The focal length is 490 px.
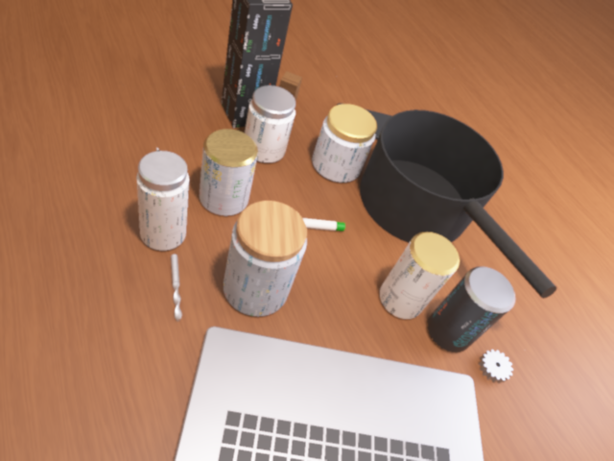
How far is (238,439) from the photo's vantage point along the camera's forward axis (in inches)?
20.91

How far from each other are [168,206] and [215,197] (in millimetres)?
109

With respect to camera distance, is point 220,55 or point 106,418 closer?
point 106,418

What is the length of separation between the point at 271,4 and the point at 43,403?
0.58 meters

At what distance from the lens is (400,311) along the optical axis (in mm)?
672

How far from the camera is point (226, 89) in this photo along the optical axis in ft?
2.76

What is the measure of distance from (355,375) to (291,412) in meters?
0.10

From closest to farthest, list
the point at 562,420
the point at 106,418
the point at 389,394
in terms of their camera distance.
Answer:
1. the point at 106,418
2. the point at 389,394
3. the point at 562,420

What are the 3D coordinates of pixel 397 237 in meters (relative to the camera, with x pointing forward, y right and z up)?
(0.779, 0.144, -0.011)

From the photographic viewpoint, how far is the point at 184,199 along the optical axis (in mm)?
611

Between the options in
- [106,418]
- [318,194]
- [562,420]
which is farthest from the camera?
[318,194]

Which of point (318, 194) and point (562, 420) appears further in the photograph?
point (318, 194)

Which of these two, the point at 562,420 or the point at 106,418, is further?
the point at 562,420

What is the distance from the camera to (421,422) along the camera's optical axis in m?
0.59

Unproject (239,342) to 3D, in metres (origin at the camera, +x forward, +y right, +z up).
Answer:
(0.600, -0.083, -0.137)

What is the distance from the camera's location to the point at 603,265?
850 mm

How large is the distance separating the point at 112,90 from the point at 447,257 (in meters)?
0.62

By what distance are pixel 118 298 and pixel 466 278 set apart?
1.420ft

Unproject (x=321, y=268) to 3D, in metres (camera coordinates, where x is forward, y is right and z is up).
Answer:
(0.711, 0.022, -0.055)

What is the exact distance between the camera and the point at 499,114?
1073 mm

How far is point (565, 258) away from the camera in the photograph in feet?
2.75

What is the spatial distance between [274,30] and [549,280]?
20.25 inches

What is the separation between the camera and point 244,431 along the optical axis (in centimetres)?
53.6
